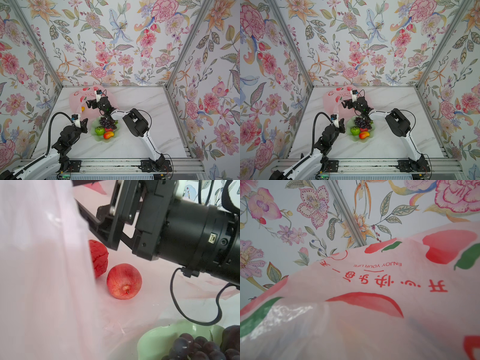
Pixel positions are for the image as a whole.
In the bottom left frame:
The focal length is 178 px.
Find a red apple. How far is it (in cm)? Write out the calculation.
Position in the image: (123, 281)
Endpoints: (106, 281), (142, 281)
Size in the image = 142 - 106 = 36 px
Actual size ≈ 6.1 cm
Distance = focal length * actual size / size in the image = 178 * 6.1 / 36 = 30.2 cm
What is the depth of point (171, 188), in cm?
13.1
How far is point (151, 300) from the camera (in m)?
0.347
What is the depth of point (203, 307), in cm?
37.4
